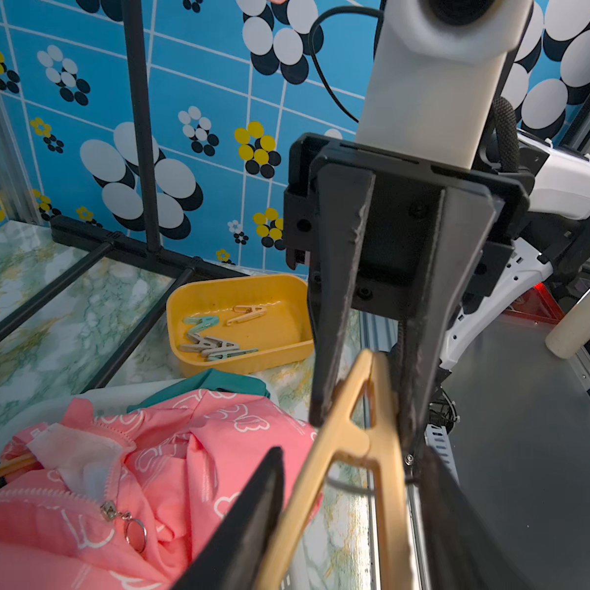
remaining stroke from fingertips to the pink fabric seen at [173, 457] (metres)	0.112
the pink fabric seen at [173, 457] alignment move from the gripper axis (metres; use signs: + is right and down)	(-0.137, 0.151)
